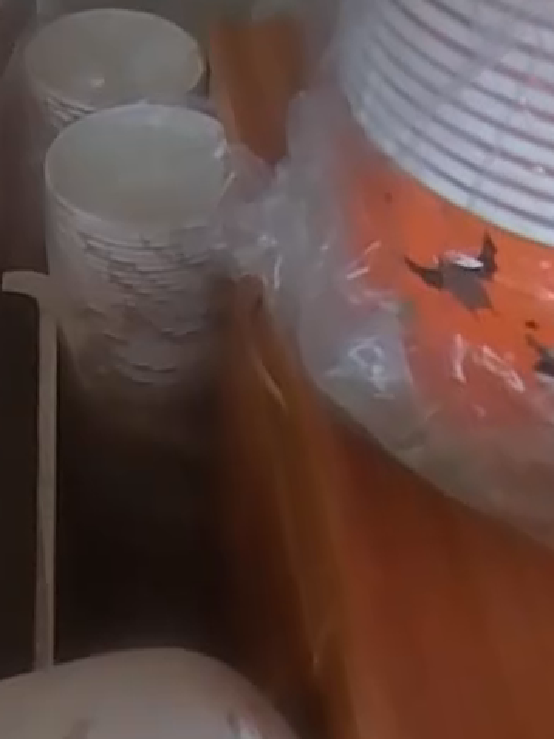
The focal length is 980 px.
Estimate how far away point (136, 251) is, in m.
0.794
